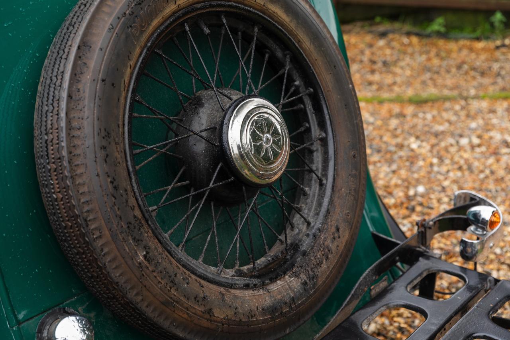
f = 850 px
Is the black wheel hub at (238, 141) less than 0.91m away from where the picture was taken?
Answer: No
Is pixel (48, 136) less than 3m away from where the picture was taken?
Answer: Yes
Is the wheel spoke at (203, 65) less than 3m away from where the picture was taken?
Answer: Yes
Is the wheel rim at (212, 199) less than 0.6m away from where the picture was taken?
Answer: No
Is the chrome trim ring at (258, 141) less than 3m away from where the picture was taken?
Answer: Yes
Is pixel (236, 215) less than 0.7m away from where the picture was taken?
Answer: No
